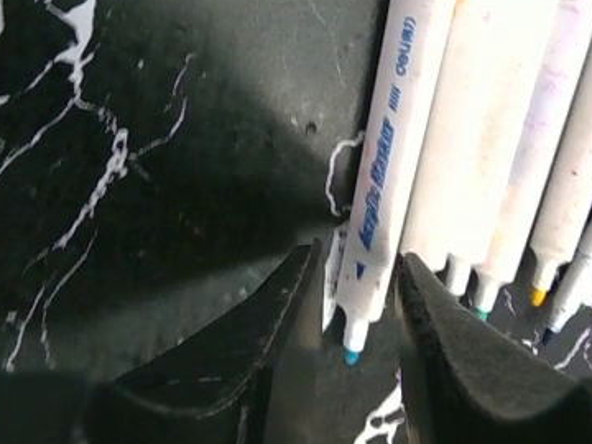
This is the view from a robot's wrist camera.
Input: Q: distance between the uncapped markers at (508,94) and pixel (425,418) in inches?
Output: 3.2 inches
Input: Is the uncapped markers at (508,94) nearer to the point the photo was taken from than pixel (99,25)?
Output: No
Input: Of the two, pixel (63,158) and pixel (196,257), which one is farther back?
Output: Pixel (196,257)
Input: Of the two, pixel (171,336) and pixel (425,418), which one is farther back?
Output: Pixel (171,336)
Input: i need the depth for pixel (56,111)
Use inches.
Output: 4.7 inches
Input: What depth would a depth sensor at the camera report for pixel (301,334) in inches?
Output: 4.9 inches
Input: How much distance lies between pixel (56,111) and pixel (63,158), point to point in inches?
Output: 0.4 inches
